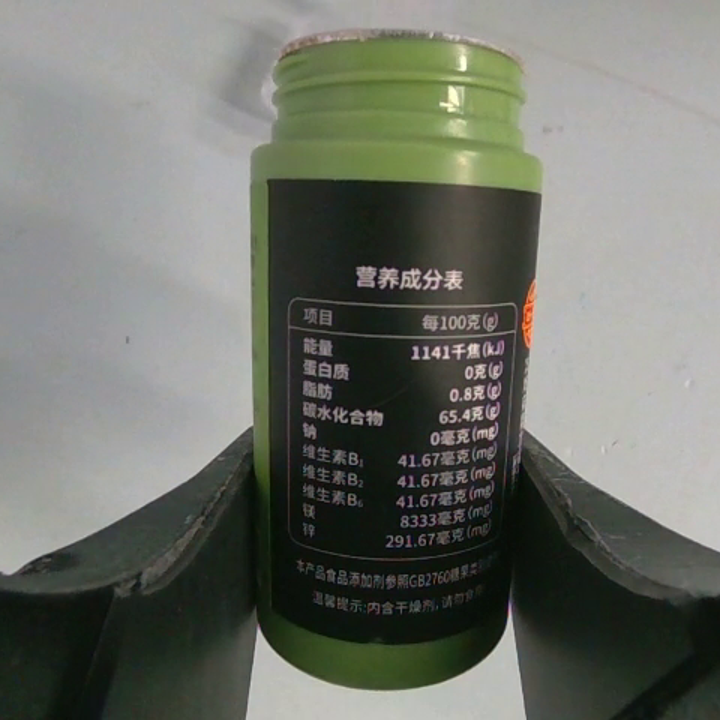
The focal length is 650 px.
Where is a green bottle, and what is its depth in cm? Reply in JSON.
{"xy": [393, 171], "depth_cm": 8.7}
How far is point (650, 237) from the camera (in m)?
0.25
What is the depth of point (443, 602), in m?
0.10
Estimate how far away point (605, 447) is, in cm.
24.8
